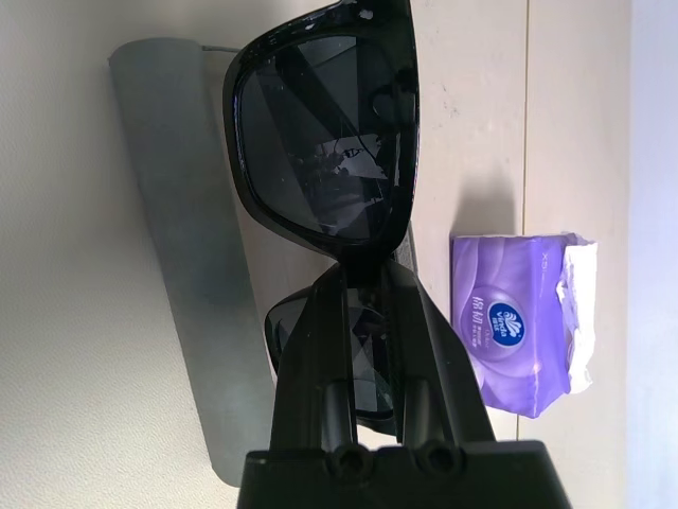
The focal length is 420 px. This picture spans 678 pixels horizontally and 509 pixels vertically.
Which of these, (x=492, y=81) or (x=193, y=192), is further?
(x=492, y=81)

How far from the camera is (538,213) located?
444 mm

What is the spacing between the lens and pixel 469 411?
0.08 metres

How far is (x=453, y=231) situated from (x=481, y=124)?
0.10 meters

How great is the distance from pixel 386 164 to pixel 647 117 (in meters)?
0.98

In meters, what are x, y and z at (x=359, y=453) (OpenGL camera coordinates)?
(0.004, -0.029, -0.061)

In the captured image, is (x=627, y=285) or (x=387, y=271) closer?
(x=387, y=271)

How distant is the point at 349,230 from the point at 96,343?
96 mm

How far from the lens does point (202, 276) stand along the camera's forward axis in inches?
5.70

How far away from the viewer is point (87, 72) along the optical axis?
0.14 meters

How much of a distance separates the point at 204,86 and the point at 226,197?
3.8 cm

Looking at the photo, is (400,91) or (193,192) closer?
(400,91)

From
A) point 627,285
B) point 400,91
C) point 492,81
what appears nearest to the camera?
point 400,91

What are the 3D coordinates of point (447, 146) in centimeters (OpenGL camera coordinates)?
(8.4, 7.9, -30.8)

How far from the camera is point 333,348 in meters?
0.09

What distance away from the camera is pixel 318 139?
110 millimetres

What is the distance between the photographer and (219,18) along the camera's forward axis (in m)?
0.18

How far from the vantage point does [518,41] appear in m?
0.41

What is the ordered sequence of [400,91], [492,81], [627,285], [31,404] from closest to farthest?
[400,91] → [31,404] → [492,81] → [627,285]

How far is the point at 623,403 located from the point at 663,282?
0.26 meters

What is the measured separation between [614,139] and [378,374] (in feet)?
2.63

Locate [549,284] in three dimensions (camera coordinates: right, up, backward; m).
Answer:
(0.143, -0.021, -0.274)

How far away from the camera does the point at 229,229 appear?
14.7 cm
